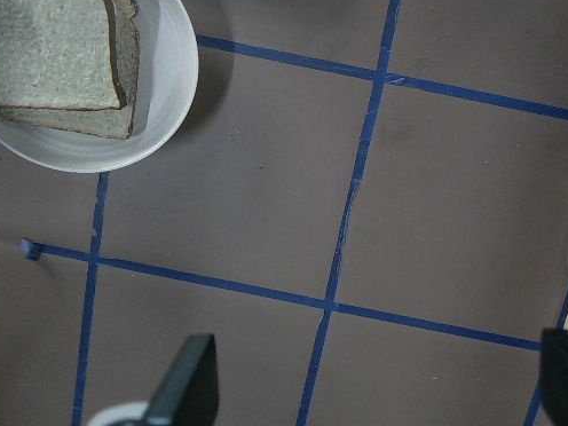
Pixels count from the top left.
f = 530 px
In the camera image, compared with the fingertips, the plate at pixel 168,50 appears higher.
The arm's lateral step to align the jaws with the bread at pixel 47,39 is 24.3 cm left.
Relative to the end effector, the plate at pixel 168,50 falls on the left.
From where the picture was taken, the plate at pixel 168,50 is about 48.4 cm away.
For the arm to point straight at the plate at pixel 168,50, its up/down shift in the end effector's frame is 11.2 cm up.
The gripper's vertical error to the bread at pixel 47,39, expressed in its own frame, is 11.7 cm up.
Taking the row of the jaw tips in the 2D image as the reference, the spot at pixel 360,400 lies below it.
